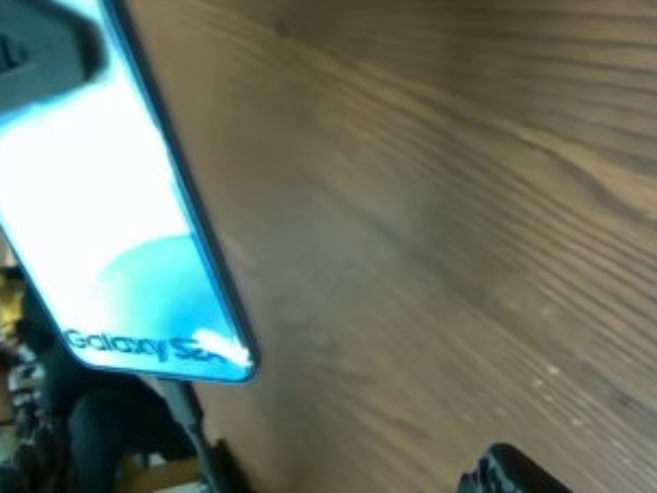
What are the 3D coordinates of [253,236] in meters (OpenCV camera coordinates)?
(-0.052, -0.007, 0.486)

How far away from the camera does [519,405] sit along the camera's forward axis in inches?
11.47

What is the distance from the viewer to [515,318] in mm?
285

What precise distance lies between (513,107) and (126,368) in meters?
0.17

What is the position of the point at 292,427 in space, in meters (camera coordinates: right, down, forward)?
(-0.025, 0.122, 0.480)

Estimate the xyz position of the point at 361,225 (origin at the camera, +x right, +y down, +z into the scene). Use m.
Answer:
(0.017, -0.011, 0.367)

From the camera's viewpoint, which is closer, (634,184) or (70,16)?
(70,16)

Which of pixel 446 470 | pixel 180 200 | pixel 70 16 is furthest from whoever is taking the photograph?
pixel 446 470

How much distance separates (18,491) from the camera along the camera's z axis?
75 mm

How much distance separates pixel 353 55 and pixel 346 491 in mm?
257

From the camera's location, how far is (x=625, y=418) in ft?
0.81

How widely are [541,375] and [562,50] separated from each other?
4.80 inches

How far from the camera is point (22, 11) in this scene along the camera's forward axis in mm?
151

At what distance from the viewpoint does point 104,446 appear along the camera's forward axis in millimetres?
1745

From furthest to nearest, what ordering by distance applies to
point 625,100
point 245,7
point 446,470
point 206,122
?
point 206,122
point 245,7
point 446,470
point 625,100

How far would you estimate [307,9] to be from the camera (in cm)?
37.4

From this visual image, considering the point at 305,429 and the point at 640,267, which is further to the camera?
the point at 305,429

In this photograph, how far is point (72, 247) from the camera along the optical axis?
0.678ft

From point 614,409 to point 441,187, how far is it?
11.2 cm

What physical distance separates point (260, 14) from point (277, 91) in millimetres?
50

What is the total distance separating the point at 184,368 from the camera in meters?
0.22

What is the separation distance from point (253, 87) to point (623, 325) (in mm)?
283

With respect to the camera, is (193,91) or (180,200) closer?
(180,200)
